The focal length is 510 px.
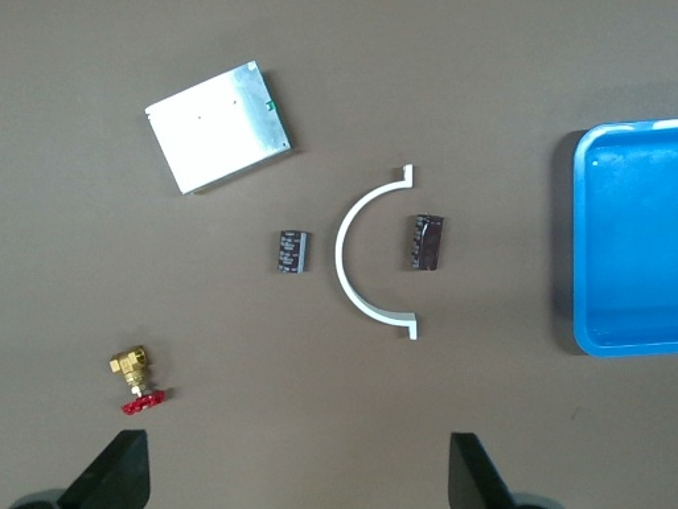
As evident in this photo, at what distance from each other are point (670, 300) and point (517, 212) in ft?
0.707

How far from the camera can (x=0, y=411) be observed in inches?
24.84

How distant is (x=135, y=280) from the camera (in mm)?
611

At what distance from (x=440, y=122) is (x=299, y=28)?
19.0cm

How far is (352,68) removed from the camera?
0.581 meters

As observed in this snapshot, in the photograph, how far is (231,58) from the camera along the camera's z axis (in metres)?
0.580

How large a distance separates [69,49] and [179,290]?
300mm

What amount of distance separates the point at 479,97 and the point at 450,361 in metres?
0.312

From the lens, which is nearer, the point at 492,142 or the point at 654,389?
the point at 492,142

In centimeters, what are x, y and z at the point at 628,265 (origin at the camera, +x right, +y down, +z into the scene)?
(34.2, 1.3, 60.7)

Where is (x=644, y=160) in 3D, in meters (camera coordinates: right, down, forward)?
(0.350, -0.108, 0.592)

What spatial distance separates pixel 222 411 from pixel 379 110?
0.411 meters

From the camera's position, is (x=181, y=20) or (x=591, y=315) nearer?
(x=181, y=20)

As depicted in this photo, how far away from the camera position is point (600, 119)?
58.9cm

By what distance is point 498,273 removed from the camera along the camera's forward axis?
2.004 ft

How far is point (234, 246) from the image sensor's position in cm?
60.6

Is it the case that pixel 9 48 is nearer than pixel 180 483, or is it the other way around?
pixel 9 48

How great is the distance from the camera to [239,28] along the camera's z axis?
1.888 ft

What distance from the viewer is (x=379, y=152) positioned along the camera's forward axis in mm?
593

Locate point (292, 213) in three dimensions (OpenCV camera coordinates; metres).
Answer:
(-0.054, -0.048, 0.602)

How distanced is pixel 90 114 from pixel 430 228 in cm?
41.0
